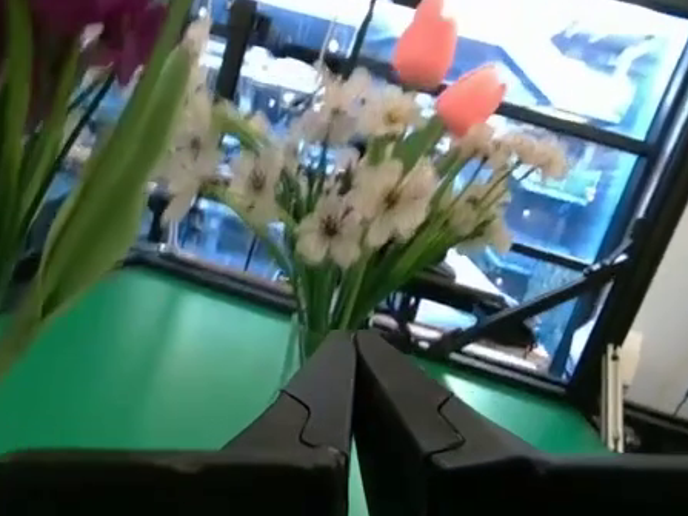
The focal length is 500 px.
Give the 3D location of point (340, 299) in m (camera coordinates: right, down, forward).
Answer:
(-0.002, 0.025, 0.303)

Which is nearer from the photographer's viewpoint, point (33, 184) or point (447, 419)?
point (447, 419)

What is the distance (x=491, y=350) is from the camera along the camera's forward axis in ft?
2.860

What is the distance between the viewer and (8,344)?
4.85 inches

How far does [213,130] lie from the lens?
245 mm

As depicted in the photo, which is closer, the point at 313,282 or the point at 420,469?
the point at 420,469

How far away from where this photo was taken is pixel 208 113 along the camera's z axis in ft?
0.799

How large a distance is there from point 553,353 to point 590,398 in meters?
0.091

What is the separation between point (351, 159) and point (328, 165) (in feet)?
0.041

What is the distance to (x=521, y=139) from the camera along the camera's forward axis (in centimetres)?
29.7

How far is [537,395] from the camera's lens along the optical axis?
78.3 centimetres

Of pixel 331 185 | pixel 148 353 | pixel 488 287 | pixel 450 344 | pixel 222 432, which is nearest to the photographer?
pixel 331 185

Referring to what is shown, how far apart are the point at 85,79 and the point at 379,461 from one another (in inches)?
4.74

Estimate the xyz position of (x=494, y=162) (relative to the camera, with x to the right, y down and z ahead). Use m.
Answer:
(0.087, -0.055, 0.297)

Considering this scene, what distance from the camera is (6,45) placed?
0.115 m

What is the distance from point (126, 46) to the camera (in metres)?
0.129

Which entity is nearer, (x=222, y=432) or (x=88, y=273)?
(x=88, y=273)

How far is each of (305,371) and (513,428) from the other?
630 millimetres

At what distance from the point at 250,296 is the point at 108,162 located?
677mm

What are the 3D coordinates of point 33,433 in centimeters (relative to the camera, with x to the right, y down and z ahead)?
(-23.5, 13.3, 35.4)

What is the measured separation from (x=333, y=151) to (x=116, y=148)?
0.477 ft

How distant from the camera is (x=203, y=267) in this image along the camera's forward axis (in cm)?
84.2

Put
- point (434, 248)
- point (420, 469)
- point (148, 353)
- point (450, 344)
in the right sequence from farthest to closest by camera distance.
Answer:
point (450, 344) > point (148, 353) > point (434, 248) > point (420, 469)
